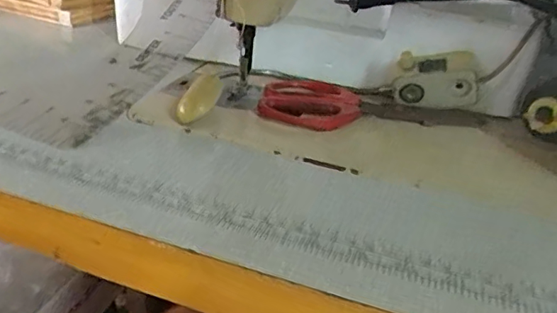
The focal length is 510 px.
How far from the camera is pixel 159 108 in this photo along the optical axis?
398 millimetres

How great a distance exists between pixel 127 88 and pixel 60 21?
10.40 inches

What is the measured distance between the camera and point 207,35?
0.48m

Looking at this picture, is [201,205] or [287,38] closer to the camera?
[201,205]

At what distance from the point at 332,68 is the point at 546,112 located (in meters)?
0.18

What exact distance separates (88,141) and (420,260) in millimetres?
229

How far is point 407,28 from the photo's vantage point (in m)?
0.43

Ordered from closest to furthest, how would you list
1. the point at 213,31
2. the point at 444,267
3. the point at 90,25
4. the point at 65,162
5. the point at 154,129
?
the point at 444,267
the point at 65,162
the point at 154,129
the point at 213,31
the point at 90,25

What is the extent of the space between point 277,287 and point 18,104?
25.8 centimetres

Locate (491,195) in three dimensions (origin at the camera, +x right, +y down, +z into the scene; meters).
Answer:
(0.137, 0.025, 0.328)

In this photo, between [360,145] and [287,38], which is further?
[287,38]

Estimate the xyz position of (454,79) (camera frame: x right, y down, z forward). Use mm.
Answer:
(140, -61, 404)

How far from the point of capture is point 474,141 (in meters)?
0.40

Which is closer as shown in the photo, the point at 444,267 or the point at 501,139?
the point at 444,267

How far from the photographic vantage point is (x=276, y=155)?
352 mm

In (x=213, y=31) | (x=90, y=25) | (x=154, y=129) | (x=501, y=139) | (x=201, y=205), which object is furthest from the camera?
(x=90, y=25)

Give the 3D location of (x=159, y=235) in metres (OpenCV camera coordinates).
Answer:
(-0.062, 0.041, 0.265)

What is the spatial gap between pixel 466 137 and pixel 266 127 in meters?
0.16

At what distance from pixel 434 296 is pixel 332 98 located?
0.715 feet

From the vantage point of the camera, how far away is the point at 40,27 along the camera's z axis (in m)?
0.60

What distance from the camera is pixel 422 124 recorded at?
41.8 cm

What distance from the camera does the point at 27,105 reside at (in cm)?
37.7

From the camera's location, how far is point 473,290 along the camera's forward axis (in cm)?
24.4
